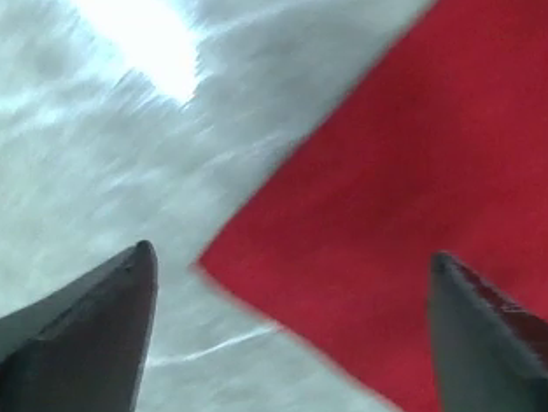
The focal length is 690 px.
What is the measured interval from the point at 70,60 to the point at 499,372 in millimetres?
159

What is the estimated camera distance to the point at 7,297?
0.243 meters

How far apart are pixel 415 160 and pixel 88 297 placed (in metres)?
0.127

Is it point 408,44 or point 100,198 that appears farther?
point 100,198

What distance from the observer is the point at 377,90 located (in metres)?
0.207

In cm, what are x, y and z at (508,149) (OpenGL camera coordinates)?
(7.4, 1.8, -21.1)

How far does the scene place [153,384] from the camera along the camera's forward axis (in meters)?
0.257

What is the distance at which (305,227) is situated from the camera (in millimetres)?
227

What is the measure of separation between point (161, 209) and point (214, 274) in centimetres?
2.9

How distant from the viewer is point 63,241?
0.766 ft

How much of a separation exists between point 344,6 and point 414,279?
0.094 metres

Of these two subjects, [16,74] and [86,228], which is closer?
[16,74]

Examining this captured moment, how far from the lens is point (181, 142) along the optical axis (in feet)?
0.712

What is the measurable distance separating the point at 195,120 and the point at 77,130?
0.037 metres

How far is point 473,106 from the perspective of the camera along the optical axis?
0.677ft

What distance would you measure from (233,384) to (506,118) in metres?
0.135

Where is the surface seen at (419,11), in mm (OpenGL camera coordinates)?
(43, 57, -197)

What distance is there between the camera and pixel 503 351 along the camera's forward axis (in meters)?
0.096

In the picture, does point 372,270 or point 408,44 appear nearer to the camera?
point 408,44

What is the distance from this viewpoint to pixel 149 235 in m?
0.231

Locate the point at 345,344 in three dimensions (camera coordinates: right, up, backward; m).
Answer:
(0.026, -0.049, -0.245)
